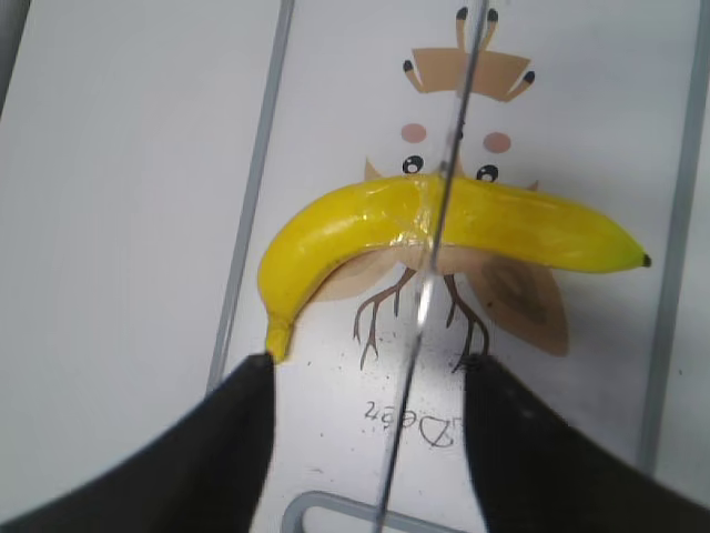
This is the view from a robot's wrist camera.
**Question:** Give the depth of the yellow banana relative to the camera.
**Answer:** around 25.7 cm

